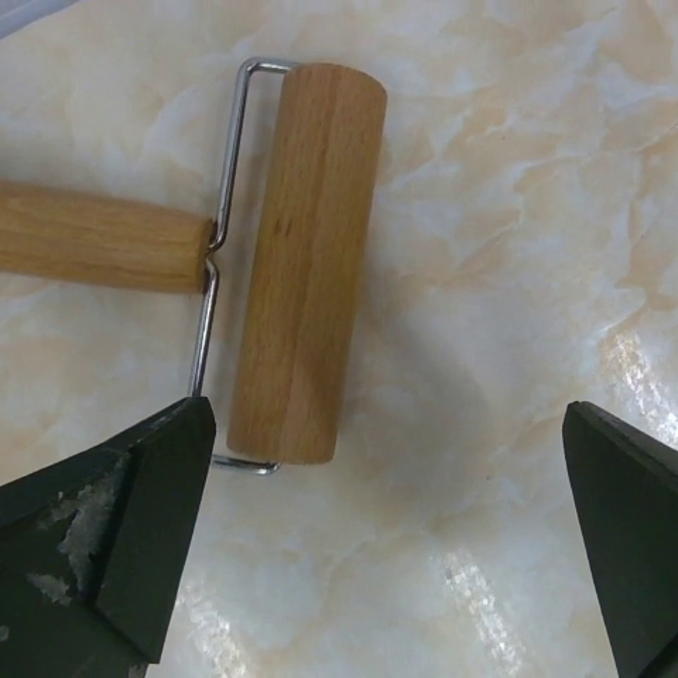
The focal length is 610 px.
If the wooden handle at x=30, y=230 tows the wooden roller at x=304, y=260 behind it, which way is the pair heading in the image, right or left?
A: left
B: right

A

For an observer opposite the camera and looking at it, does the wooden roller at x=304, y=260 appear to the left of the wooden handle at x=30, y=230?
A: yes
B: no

A

